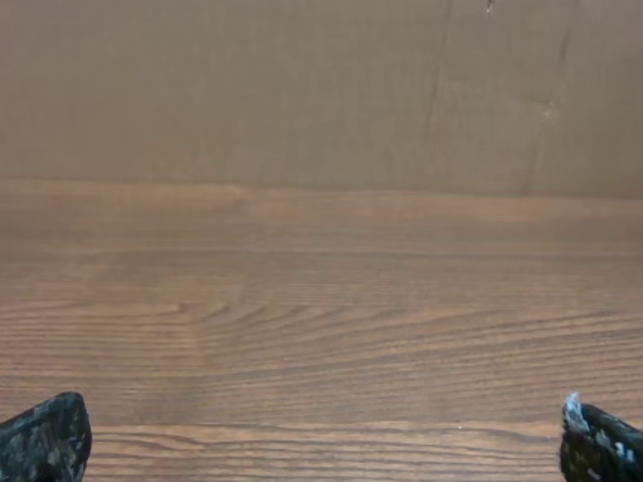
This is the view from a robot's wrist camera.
Is the camera closer to the point at 226,264 than to the point at 14,179? True or false?
true
camera to the point at 63,170 distance pls
That's 23.9 inches.
Range to the point at 308,252?
18.9 inches or so.
how far away is the point at 596,150 from the point at 535,149
My estimate is 3.2 inches.
distance from camera to the point at 596,150?
About 24.2 inches from the camera.
Estimate, in the real 3D scene, the distance from the point at 259,95 to the point at 14,179.
About 12.7 inches, straight-line.
